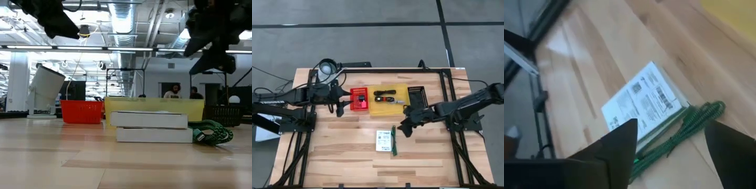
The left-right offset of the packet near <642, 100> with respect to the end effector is 1.2 inches to the left.
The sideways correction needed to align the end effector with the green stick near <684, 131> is 1.0 inches to the right.
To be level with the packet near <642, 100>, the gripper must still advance 4.8 inches.
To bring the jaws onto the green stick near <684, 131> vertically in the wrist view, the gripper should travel 2.4 inches down.
